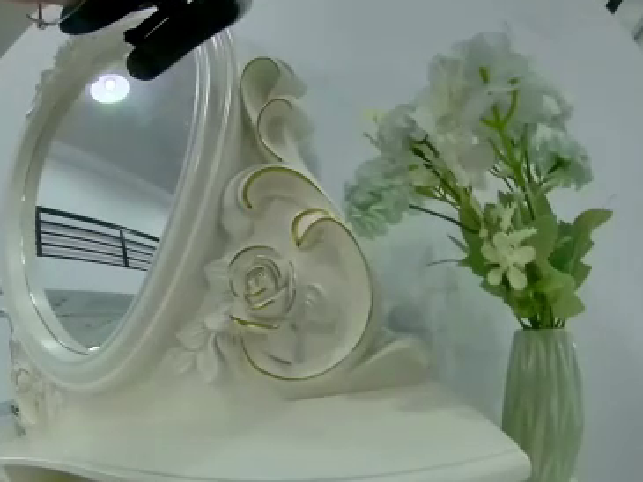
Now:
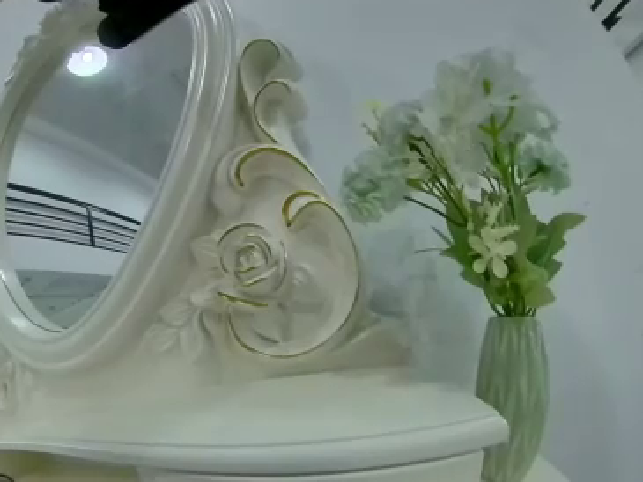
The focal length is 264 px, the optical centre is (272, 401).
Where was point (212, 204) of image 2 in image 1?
[222, 227]
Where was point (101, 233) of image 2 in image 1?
[133, 254]
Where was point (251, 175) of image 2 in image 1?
[258, 195]
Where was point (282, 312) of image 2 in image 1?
[295, 333]
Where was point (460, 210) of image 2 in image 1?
[473, 216]
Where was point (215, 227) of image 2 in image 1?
[226, 250]
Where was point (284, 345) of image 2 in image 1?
[298, 367]
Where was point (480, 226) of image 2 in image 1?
[493, 232]
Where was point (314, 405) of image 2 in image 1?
[319, 435]
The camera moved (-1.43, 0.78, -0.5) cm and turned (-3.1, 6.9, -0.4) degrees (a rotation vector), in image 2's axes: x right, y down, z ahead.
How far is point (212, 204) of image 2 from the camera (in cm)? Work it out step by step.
In image 1: (222, 227)
Lens distortion: too large to triangulate
Depth ~ 19.8 cm
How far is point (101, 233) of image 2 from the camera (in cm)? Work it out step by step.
In image 1: (133, 254)
Lens distortion: too large to triangulate
Depth ~ 333.0 cm
